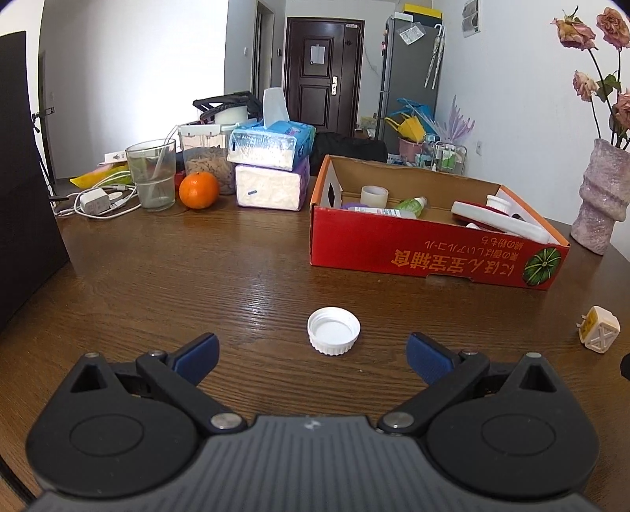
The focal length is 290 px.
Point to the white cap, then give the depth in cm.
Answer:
(334, 330), 22.7 cm

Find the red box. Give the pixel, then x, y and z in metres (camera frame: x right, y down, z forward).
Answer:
(428, 247), at (0.119, -0.015, 0.289)

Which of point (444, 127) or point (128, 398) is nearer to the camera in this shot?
point (128, 398)

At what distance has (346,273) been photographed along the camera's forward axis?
0.314m

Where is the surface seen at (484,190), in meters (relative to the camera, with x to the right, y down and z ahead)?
(0.311, -0.131, 0.459)

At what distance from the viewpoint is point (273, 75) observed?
11.384ft

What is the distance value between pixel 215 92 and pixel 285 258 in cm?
258.7

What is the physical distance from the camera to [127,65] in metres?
2.050

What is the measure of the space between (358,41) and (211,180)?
4525 mm

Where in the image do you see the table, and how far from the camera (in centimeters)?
(196, 267), 30.6 centimeters

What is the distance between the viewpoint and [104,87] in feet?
7.130

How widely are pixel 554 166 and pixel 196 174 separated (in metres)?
1.271

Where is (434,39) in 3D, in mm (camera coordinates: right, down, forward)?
(1173, -2172, 2078)

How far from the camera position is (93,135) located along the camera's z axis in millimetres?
2498

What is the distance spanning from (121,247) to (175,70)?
8.924 ft

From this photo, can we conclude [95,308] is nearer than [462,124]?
Yes

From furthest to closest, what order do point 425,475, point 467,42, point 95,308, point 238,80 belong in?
point 238,80, point 467,42, point 95,308, point 425,475

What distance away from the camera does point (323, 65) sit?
3783 mm

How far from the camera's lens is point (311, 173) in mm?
1671

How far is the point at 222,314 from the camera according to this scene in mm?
252
